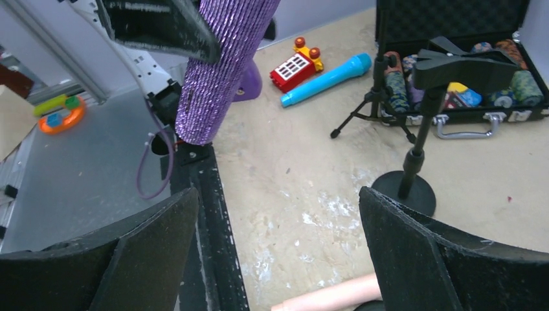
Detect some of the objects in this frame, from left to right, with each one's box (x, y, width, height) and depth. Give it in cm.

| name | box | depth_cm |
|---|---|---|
| blue toy microphone | [280, 53, 92, 55] | 65.5 |
| black tripod stand | [330, 9, 86, 134] | 52.2 |
| black open case | [372, 0, 177, 133] | 64.1 |
| black tripod stand | [372, 38, 146, 178] | 23.8 |
| camouflage fabric roll | [385, 71, 24, 42] | 56.5 |
| camouflage fabric roll | [401, 54, 17, 21] | 62.5 |
| camouflage fabric roll | [471, 42, 21, 10] | 60.0 |
| camouflage fabric roll | [486, 87, 32, 21] | 52.7 |
| camouflage fabric roll | [495, 40, 33, 30] | 58.4 |
| camouflage fabric roll | [511, 71, 33, 35] | 51.7 |

